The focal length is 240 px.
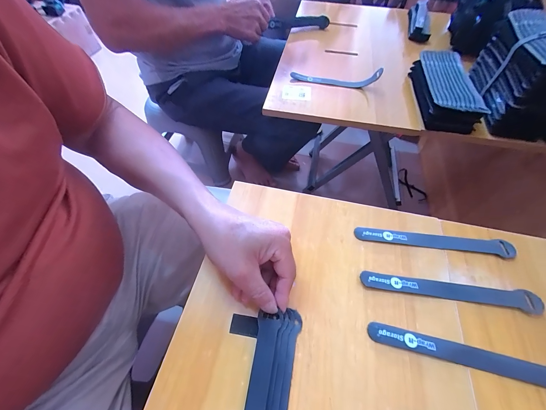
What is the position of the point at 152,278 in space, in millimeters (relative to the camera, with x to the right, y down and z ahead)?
(-190, 116, 378)

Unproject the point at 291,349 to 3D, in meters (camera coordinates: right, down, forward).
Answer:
(0.019, 0.149, 0.247)

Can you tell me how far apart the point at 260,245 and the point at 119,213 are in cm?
27.0

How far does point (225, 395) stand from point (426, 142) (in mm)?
1216

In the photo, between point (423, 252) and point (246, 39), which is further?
point (246, 39)

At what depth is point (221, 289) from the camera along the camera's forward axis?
26.8 cm

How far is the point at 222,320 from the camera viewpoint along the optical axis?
0.259m

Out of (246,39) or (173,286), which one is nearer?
(173,286)

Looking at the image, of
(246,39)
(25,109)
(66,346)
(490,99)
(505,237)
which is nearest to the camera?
(25,109)

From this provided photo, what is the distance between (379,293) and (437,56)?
0.510m

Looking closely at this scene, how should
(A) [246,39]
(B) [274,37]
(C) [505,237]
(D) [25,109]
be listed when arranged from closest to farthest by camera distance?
(D) [25,109]
(C) [505,237]
(A) [246,39]
(B) [274,37]

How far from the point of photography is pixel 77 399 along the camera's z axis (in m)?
0.295

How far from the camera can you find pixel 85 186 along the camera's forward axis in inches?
12.75

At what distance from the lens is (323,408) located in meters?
0.221

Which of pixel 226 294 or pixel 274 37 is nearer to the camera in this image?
pixel 226 294

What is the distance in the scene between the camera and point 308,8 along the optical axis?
2.893ft

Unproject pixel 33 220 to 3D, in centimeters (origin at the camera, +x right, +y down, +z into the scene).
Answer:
(-21.7, 1.4, 21.7)

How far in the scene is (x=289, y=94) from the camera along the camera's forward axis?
501 millimetres

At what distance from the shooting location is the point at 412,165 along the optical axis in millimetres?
1184

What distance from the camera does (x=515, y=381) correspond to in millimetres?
234

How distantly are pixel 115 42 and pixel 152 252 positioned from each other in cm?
41.6

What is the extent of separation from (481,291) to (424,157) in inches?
40.13

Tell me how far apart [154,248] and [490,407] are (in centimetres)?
43.6
